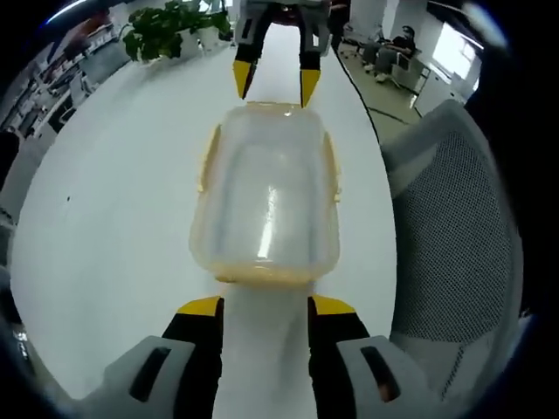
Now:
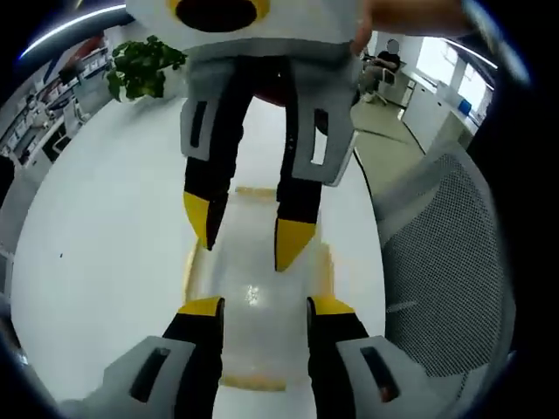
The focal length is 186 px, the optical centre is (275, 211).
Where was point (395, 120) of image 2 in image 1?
[407, 105]
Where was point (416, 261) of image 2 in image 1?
[423, 210]
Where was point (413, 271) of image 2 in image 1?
[421, 219]
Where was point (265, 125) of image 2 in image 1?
[281, 82]
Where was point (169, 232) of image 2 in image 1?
[184, 165]
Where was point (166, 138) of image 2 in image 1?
[183, 91]
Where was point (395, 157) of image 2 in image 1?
hidden
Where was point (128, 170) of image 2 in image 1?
[144, 119]
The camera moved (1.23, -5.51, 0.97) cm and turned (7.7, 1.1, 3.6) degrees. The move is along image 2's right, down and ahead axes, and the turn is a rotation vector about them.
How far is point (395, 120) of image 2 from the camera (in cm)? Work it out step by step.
Match in image 1: (407, 105)
Lens distortion: too large to triangulate
Estimated depth ≈ 205.1 cm
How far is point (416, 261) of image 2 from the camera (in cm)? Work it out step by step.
Match in image 1: (423, 210)
Lens distortion: too large to triangulate
Estimated depth ≈ 19.1 cm
